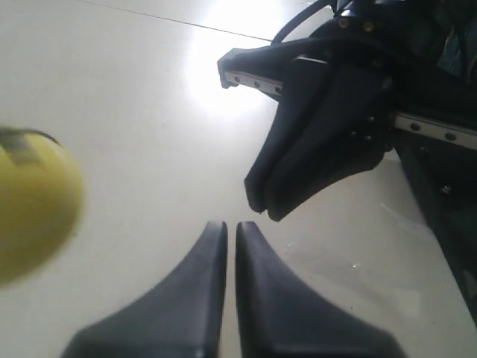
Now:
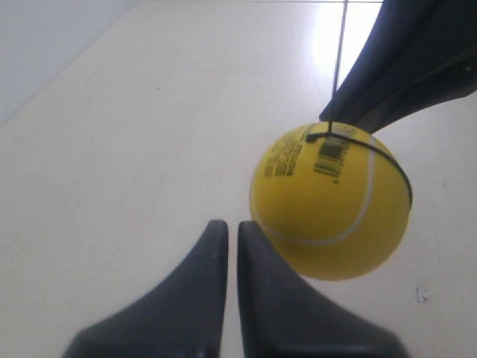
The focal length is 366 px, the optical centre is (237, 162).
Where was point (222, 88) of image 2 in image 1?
[59, 93]
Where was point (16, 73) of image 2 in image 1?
out of view
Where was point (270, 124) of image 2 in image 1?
[105, 136]
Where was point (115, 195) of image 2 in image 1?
out of view
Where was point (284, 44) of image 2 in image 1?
[135, 58]
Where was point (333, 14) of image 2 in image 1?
[188, 38]
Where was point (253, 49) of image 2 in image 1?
[102, 58]
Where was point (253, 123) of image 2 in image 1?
[86, 133]
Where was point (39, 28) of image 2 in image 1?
out of view
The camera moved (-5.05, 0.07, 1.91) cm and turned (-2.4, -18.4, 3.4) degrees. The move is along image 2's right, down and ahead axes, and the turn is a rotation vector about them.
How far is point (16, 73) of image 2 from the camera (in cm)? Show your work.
In image 1: out of view, so can't triangulate
Depth ~ 49.7 cm
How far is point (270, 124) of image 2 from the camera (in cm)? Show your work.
In image 1: (105, 136)
Lens distortion: small
With the camera's turn undone = (105, 136) rotated by (2.4, 18.4, -3.4) degrees = (226, 126)
Shift in x = 226 - 270 = -44 px
Pixels from centre = 226 - 237 = -11 px
Depth = (focal length * move right - pixels from centre * move ahead) / shift = (366 * (-5.05) - (-11) * 1.91) / (-44) = (-1848.3 - (-21.01)) / (-44) = -1827.29 / (-44) = 41.5 cm
